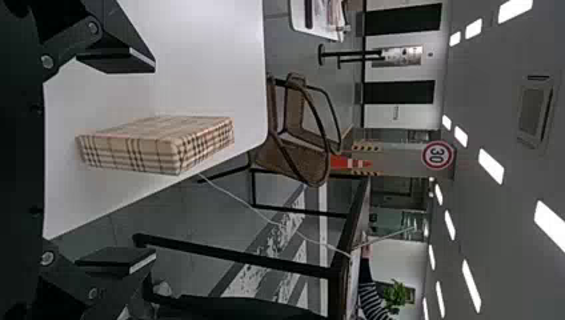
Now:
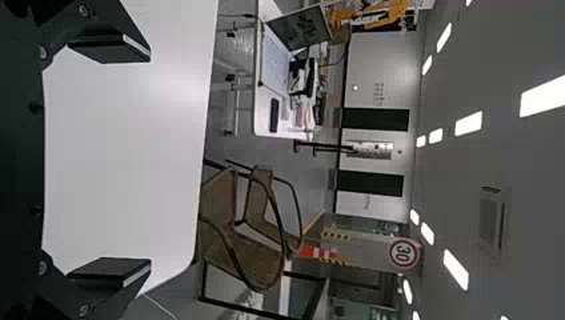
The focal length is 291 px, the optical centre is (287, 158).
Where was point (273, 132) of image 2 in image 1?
[309, 28]
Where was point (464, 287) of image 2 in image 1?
[499, 181]
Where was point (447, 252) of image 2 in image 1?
[481, 151]
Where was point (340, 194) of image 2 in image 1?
[367, 107]
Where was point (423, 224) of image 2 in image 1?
[455, 128]
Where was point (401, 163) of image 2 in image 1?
[432, 67]
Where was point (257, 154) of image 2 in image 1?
[283, 67]
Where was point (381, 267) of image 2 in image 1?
[413, 173]
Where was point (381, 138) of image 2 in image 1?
[409, 41]
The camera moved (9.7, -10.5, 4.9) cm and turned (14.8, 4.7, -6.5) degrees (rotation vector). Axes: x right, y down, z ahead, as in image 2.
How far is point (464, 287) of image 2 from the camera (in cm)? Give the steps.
In image 1: (499, 181)
Lens distortion: small
Corrected for the turn = (499, 181) rotated by (-14.8, -4.7, 6.5) degrees = (468, 280)
Disparity in y = 280 - 287 = -7 px, too small to triangulate
Depth ≈ 424.3 cm
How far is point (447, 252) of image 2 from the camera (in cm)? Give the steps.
In image 1: (481, 151)
Lens distortion: small
Corrected for the turn = (481, 151) rotated by (-14.8, -4.7, 6.5) degrees = (450, 247)
Disparity in y = 247 - 252 = -5 px, too small to triangulate
Depth ≈ 516.2 cm
